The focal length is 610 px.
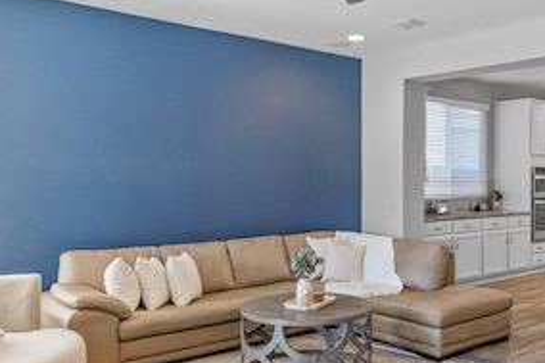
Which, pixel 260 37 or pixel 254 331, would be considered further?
pixel 260 37

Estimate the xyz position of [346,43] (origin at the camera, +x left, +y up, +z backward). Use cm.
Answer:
(-77, 138, -620)

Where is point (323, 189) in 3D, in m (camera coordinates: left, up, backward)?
(-0.57, -0.09, -6.53)

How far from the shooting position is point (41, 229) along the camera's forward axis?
4955 millimetres

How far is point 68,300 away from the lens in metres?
4.18

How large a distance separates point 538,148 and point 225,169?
185 inches

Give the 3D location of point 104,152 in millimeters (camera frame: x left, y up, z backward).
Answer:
(1328, 217, -5265)

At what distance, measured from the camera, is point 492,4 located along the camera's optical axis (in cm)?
471

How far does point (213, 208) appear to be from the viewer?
19.1 feet

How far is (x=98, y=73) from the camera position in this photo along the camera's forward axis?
526 centimetres

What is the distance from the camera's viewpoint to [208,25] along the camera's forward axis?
573 cm

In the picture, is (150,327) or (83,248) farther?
(83,248)

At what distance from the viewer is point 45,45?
5.03m

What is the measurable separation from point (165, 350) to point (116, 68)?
7.77 ft

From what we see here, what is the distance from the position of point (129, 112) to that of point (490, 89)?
530 cm

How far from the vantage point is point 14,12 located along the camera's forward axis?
4.92m

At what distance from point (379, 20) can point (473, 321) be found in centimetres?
268

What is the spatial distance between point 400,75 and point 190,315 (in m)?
3.47

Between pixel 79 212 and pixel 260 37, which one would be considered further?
pixel 260 37

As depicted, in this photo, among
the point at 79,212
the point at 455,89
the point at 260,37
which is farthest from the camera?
the point at 455,89

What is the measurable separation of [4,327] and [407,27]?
157 inches

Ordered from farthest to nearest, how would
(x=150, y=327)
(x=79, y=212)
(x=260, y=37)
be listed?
(x=260, y=37) → (x=79, y=212) → (x=150, y=327)

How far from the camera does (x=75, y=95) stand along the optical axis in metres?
5.14
